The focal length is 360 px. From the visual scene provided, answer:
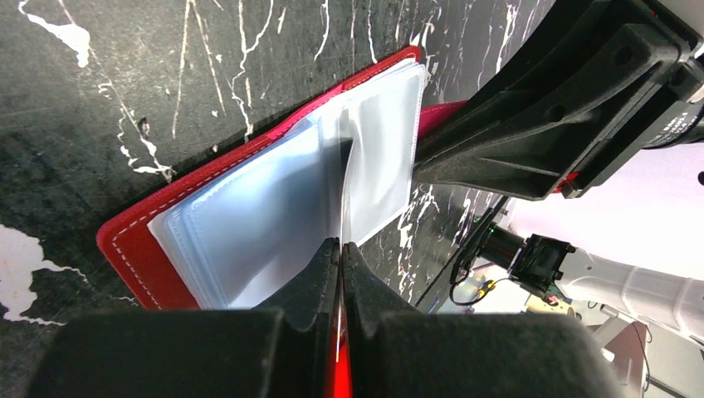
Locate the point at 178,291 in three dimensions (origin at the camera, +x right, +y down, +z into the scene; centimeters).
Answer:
(-5.6, 3.0, 11.9)

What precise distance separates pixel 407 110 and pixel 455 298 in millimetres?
577

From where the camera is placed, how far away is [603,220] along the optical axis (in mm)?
758

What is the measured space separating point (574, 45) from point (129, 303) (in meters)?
0.22

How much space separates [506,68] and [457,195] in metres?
0.20

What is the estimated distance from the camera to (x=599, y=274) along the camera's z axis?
0.48m

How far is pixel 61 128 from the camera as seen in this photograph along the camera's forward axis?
78 mm

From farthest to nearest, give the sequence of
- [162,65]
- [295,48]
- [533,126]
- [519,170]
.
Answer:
[519,170] > [533,126] > [295,48] > [162,65]

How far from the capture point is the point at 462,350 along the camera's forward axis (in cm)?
3.1

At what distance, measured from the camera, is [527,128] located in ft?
0.58

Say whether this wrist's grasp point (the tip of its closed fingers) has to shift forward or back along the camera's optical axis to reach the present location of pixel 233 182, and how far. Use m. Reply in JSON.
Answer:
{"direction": "back", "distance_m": 0.033}

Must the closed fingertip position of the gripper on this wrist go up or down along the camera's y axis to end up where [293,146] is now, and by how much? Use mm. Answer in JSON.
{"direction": "up", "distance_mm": 38}

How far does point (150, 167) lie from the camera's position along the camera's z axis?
0.322 feet

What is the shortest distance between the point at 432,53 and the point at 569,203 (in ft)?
2.45

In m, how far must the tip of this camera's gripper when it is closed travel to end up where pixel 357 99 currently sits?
0.06

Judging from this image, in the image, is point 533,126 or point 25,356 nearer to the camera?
point 25,356

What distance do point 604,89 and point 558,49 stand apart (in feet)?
0.12

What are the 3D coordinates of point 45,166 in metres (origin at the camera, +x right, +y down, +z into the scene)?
(-0.067, -0.008, 0.079)

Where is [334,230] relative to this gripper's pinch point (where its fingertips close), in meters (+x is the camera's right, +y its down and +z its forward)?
(-0.003, -0.004, 0.027)

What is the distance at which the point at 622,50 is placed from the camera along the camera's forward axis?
14.9 cm

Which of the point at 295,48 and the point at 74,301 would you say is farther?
the point at 295,48

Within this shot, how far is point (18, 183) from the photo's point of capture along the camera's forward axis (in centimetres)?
7.6

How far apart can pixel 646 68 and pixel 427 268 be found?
0.990ft

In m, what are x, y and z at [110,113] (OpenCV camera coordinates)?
(-0.056, -0.021, 0.084)

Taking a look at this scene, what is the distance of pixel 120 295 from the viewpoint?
0.355 ft

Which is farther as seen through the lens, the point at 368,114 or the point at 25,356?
the point at 368,114

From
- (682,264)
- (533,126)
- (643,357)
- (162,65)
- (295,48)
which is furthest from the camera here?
(643,357)
